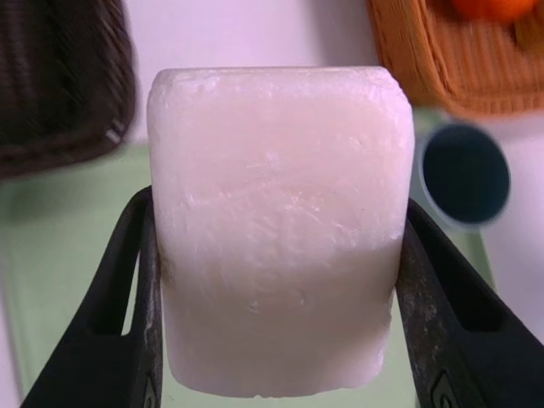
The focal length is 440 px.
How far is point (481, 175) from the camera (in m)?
0.301
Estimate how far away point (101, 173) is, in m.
0.316
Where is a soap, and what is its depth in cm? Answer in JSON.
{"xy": [281, 142], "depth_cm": 10.0}
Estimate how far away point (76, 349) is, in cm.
7.9
